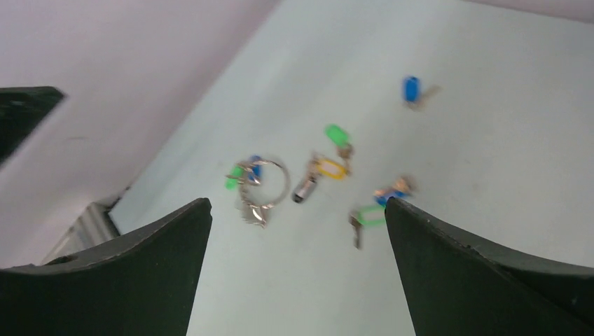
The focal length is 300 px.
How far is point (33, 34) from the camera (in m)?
0.481
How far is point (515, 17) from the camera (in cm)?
44.1
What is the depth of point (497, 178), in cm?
37.2
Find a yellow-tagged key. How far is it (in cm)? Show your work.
Location: (330, 169)
Edges: (317, 164), (346, 174)
Size in pixels = sqrt((346 - 317)**2 + (174 - 164)**2) = 31 px
Actual size ~ 4.8 cm
Depth = focal length * actual size / size in pixels = 300 * 4.8 / 31 = 46.5 cm
